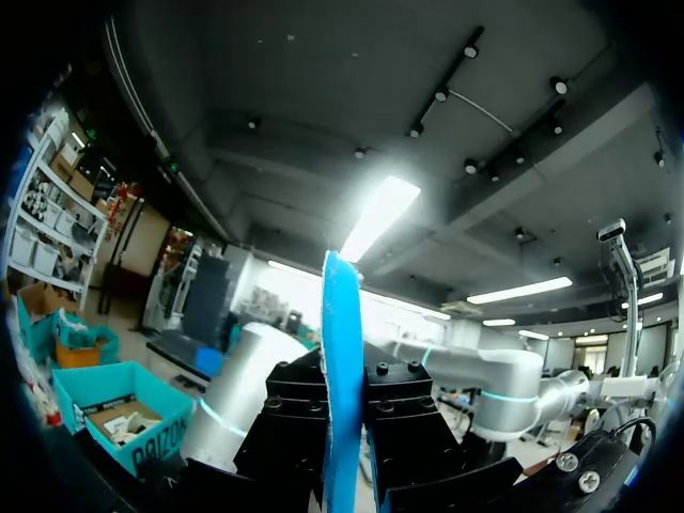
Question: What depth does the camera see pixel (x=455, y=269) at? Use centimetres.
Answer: 362.6 centimetres

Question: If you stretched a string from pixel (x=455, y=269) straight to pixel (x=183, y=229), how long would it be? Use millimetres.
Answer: 5400 millimetres

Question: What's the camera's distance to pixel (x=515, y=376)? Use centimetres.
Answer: 26.6 centimetres

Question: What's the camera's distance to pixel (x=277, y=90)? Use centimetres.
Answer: 168.4 centimetres

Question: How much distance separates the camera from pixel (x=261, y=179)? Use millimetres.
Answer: 3071 millimetres

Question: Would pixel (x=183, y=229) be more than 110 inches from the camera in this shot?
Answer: Yes

